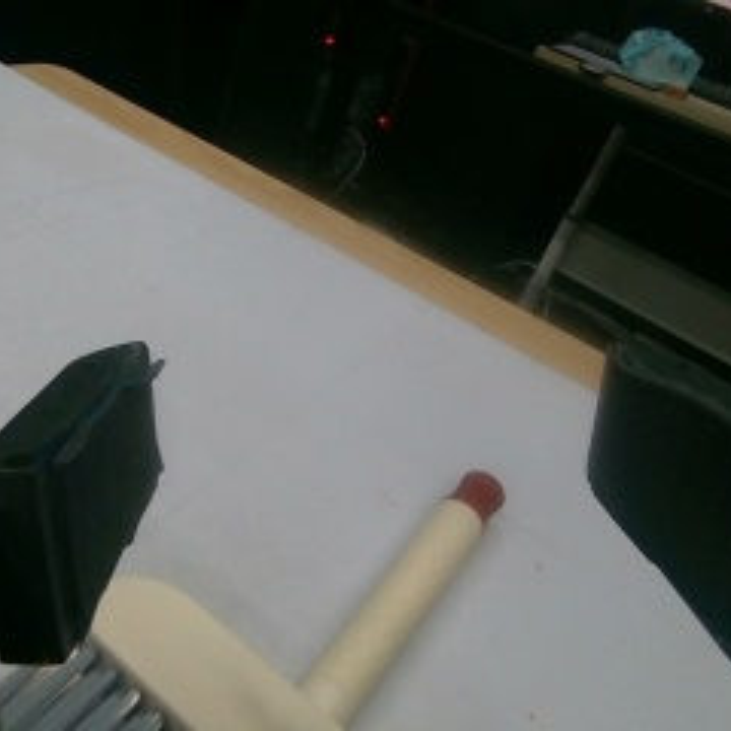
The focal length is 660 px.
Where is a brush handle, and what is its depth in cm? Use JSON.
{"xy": [348, 671], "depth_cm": 22.6}
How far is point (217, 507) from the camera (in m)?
0.28
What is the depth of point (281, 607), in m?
0.25
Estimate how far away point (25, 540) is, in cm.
6.7
